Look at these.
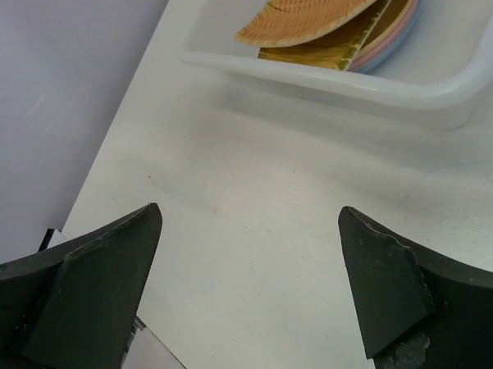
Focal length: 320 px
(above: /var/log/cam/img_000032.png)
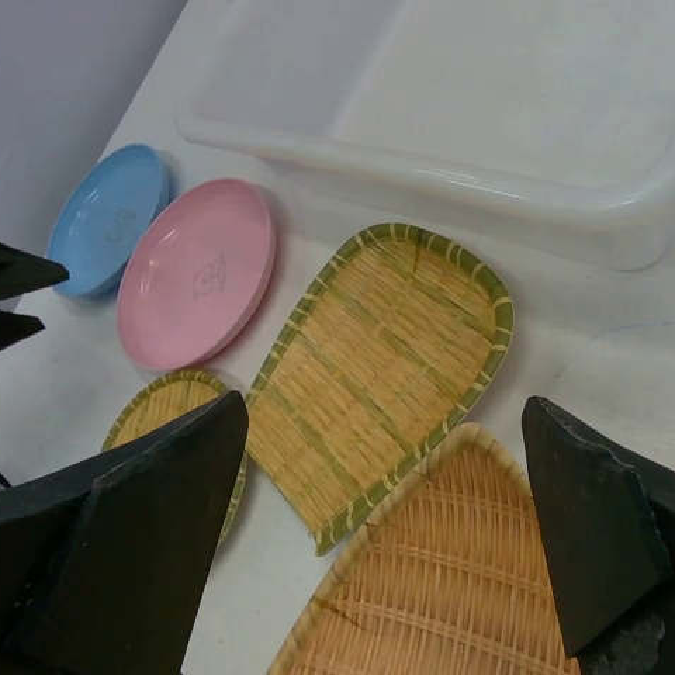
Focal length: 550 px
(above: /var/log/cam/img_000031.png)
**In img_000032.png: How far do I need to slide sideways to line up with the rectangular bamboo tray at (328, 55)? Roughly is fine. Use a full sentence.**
Centering the tool tip on the rectangular bamboo tray at (328, 55) calls for a sideways translation of 0.08 metres to the right.

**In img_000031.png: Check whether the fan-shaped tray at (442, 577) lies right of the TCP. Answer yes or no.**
yes

